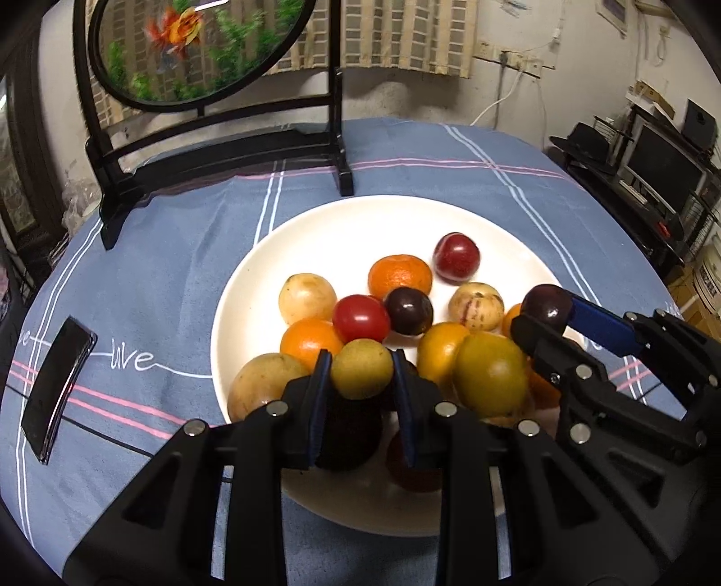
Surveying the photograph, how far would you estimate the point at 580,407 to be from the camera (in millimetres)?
62

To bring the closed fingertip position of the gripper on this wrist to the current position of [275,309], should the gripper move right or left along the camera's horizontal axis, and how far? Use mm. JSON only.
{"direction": "left", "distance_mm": 59}

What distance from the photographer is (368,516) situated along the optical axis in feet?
0.30

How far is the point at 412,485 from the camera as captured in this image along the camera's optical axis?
103 mm

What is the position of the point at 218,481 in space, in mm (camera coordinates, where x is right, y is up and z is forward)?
(-42, -58, 59)

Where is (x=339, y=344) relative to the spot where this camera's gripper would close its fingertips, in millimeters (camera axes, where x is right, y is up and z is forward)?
(-11, 4, 13)

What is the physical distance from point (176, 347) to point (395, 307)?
0.541 ft

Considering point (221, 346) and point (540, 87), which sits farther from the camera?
point (540, 87)

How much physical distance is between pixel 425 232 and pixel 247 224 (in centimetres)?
18.0

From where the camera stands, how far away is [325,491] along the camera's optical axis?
0.343 feet

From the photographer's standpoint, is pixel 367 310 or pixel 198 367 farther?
pixel 198 367

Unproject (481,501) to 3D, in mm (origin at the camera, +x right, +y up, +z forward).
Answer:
(27, -47, 43)

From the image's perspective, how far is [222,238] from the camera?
25.2 cm

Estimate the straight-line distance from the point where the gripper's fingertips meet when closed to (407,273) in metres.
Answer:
0.07

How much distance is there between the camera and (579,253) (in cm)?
24.1

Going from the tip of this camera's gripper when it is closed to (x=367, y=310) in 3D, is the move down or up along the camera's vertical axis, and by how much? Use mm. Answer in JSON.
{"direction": "up", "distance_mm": 23}

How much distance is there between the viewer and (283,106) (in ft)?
0.91

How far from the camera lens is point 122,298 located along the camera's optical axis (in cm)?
19.7

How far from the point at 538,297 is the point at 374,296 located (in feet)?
0.33

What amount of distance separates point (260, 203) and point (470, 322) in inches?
10.14

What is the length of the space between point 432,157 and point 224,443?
0.40 meters

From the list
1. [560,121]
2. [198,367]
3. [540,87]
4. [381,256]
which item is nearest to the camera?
[198,367]

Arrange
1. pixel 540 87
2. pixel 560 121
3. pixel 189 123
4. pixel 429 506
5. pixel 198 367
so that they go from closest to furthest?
pixel 429 506, pixel 198 367, pixel 189 123, pixel 540 87, pixel 560 121

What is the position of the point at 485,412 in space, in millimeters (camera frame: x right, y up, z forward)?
(55, -56, 105)

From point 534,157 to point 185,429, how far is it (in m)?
0.58

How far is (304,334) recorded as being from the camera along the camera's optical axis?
0.463 feet
